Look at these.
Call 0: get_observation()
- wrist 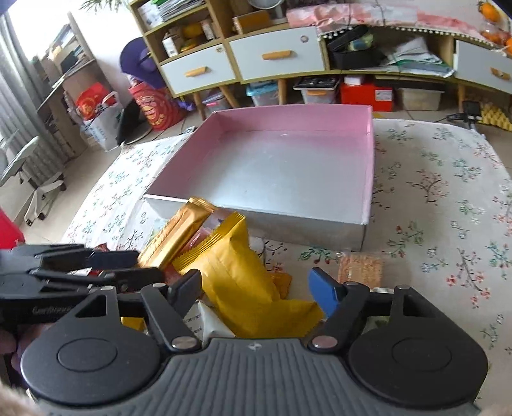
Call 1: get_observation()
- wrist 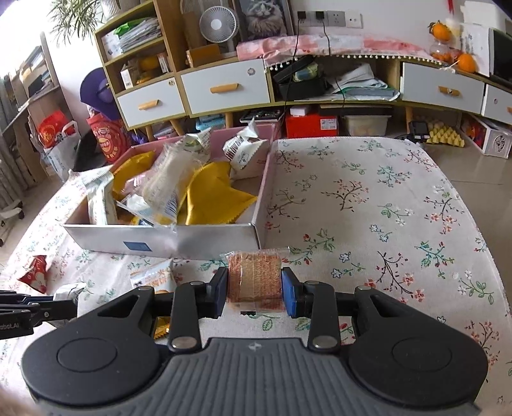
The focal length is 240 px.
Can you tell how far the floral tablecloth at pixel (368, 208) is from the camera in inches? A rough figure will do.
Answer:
9 inches
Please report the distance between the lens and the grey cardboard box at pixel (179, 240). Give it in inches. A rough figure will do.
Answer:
8 inches
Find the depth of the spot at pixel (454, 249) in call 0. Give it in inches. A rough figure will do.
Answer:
7 inches
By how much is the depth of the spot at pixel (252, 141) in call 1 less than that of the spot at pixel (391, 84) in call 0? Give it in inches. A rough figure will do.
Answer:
19 inches
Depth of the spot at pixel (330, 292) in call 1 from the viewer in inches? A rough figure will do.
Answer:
3 inches
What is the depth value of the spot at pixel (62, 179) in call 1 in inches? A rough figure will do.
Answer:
54 inches
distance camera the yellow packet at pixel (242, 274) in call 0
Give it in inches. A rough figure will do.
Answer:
6 inches
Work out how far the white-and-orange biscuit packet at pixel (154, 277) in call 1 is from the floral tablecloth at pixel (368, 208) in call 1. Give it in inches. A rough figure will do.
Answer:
9 inches
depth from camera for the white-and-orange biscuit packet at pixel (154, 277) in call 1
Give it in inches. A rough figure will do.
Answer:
8 inches
